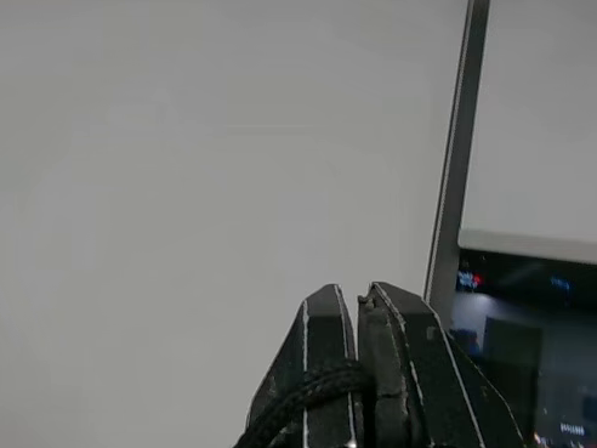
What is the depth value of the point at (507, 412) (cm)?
around 6.4 centimetres

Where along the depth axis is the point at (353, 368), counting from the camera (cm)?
around 6.6 centimetres

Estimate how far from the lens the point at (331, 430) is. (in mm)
around 58 millimetres

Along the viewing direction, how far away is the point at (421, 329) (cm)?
around 7.5 centimetres

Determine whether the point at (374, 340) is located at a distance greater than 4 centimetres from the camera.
yes

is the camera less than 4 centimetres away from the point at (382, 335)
no

